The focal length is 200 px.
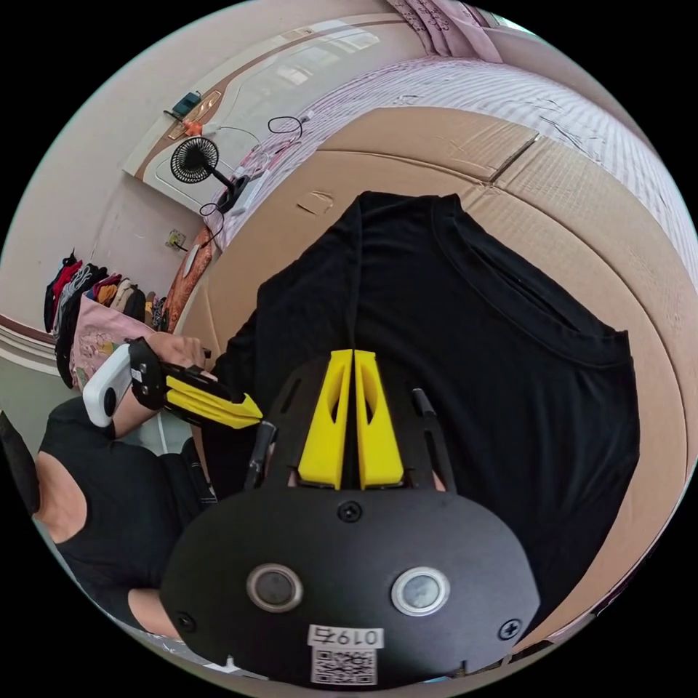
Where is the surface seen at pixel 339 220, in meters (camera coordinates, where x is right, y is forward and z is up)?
(-0.020, 0.323, 0.242)

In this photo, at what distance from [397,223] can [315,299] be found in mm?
178

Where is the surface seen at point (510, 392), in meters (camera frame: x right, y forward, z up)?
(0.170, 0.174, -0.040)

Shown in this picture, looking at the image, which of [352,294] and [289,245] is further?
[289,245]

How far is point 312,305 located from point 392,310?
5.20 inches

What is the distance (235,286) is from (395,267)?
1.433 feet

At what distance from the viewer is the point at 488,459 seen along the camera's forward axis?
0.559 ft

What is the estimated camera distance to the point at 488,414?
0.594ft

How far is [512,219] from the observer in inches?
7.79

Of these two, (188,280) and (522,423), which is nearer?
(522,423)

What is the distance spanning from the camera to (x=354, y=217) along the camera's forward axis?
0.999 feet

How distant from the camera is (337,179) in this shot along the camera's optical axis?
389 mm

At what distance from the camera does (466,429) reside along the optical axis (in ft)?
0.619

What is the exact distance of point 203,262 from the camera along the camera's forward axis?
803 mm

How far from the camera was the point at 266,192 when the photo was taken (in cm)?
57.7

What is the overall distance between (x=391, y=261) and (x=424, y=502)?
28.4 centimetres

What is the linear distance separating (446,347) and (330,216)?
0.348 meters

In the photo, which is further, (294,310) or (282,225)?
(282,225)

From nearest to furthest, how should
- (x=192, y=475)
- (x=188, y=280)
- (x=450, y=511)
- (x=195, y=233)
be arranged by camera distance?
(x=450, y=511) < (x=192, y=475) < (x=188, y=280) < (x=195, y=233)

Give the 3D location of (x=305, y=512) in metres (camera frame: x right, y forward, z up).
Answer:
(-0.012, 0.043, -0.042)

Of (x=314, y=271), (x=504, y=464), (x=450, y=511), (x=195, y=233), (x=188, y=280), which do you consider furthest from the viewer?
(x=195, y=233)

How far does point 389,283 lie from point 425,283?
0.049 meters

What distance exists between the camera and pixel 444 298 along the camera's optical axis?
0.225 meters
